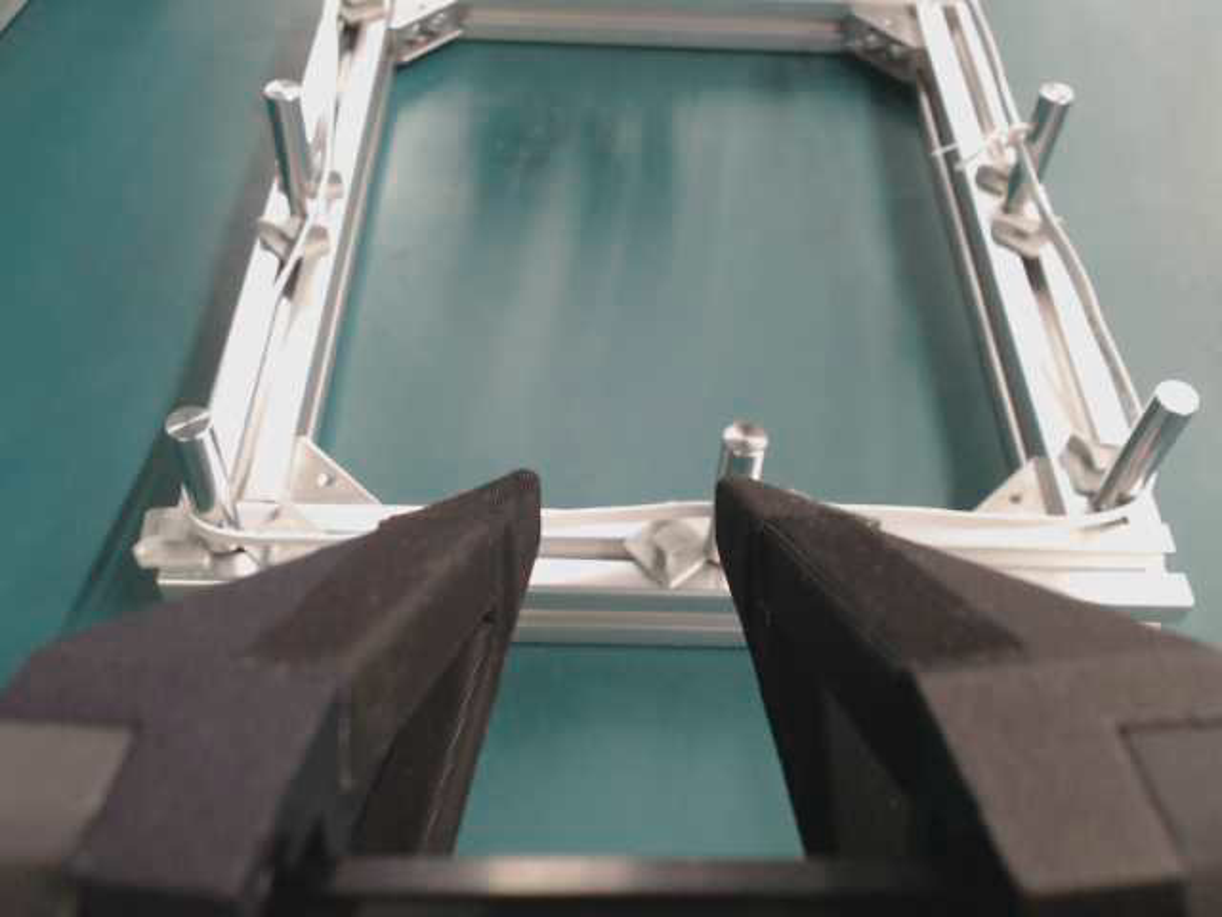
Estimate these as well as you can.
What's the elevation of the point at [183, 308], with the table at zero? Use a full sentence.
Measured up from the table, the point at [183, 308] is at 0 millimeters.

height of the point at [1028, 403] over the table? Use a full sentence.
Relative to the table, the height of the point at [1028, 403] is 19 millimeters.

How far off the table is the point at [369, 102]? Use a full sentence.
Relative to the table, the height of the point at [369, 102] is 18 millimeters.

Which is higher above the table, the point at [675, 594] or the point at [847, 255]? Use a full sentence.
Of the point at [675, 594] and the point at [847, 255], the point at [675, 594] is higher.

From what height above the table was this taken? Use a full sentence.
The camera is 324 millimeters above the table.

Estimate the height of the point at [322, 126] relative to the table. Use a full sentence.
The point at [322, 126] is 21 millimeters above the table.

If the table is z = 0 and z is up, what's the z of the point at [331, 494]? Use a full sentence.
Measured up from the table, the point at [331, 494] is at 18 millimeters.

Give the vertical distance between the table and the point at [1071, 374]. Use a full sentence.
Relative to the table, the height of the point at [1071, 374] is 22 millimeters.

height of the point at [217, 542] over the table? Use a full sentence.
Relative to the table, the height of the point at [217, 542] is 30 millimeters.

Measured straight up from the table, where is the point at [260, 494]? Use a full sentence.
Relative to the table, the height of the point at [260, 494] is 19 millimeters.

